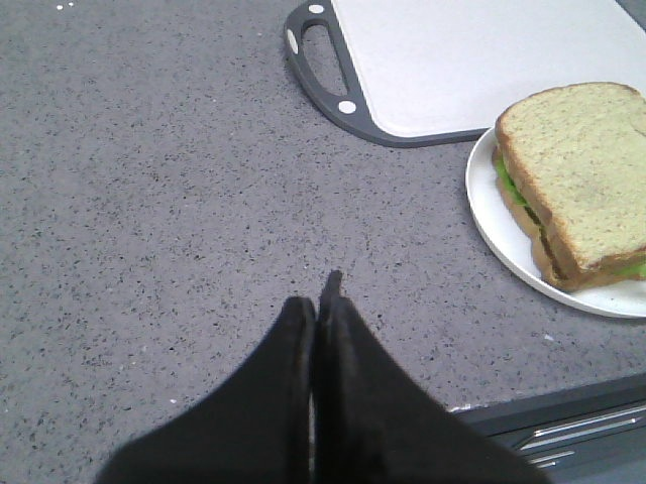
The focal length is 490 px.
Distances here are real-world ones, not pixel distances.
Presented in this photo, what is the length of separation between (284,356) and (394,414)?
0.027 m

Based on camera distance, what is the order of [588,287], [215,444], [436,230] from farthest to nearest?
1. [436,230]
2. [588,287]
3. [215,444]

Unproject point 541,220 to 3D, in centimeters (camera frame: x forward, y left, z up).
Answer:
(31.5, -13.8, 0.0)

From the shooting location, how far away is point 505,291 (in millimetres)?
326

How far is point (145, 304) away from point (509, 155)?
0.258 meters

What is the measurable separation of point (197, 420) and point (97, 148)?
0.375 meters

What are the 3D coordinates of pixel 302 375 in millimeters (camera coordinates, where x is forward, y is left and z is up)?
(91, 4, -29)

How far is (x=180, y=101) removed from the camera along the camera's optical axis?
1.410 ft

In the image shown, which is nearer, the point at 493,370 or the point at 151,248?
the point at 493,370

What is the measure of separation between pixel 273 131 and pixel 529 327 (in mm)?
243

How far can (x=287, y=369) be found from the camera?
0.278 ft

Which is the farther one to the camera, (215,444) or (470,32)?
(470,32)

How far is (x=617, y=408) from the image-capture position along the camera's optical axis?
0.300m

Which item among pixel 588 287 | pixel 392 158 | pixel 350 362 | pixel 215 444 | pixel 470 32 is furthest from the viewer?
pixel 470 32

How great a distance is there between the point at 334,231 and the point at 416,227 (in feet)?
0.194

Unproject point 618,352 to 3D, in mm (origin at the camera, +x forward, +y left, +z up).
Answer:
(303, -179, -81)

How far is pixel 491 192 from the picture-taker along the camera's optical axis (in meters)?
0.373

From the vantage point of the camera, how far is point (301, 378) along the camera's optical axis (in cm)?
9.0

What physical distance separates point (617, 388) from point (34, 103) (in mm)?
481

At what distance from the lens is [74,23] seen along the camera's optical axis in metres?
0.493

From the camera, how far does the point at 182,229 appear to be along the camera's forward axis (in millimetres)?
350

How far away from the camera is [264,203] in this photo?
36.6 centimetres

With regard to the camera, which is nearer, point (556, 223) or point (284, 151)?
point (556, 223)
